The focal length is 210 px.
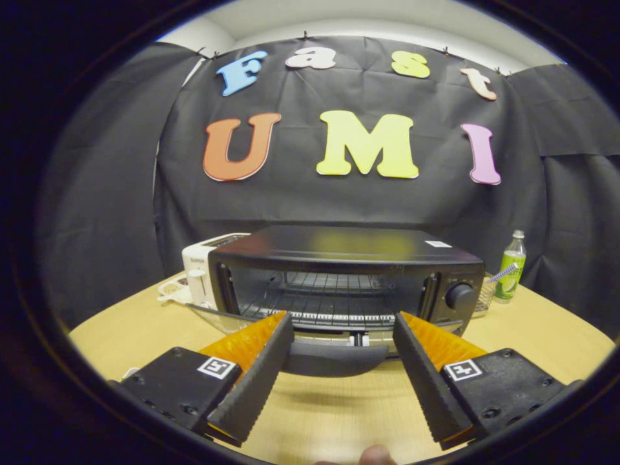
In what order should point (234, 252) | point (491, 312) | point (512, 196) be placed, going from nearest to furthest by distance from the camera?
1. point (234, 252)
2. point (491, 312)
3. point (512, 196)

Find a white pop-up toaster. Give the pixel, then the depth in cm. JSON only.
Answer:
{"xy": [203, 265], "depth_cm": 33.3}

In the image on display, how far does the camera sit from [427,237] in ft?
1.034

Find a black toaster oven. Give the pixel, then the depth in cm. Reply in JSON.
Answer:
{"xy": [342, 249], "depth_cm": 24.4}

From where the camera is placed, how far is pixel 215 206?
711 millimetres

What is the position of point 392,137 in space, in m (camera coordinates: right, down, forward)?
(0.274, -0.394, 0.639)

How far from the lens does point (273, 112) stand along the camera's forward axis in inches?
27.10

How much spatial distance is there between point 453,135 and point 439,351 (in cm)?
85.6

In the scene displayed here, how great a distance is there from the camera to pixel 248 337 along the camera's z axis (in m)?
0.110

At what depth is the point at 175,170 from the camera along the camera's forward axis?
0.718 metres

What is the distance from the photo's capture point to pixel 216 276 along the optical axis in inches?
9.25

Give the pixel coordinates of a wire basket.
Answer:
(484, 298)

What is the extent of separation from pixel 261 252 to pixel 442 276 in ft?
0.654

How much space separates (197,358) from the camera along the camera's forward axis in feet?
0.236

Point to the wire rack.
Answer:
(329, 296)

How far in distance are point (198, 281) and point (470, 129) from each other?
102.8 centimetres

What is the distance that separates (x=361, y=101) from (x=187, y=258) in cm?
81.9

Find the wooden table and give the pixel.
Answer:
[549, 336]

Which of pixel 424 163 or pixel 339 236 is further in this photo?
pixel 424 163

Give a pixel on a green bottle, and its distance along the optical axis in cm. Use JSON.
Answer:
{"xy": [510, 268], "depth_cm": 25.6}

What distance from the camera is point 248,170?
0.695 metres

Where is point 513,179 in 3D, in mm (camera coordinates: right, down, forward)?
(829, -277, 550)
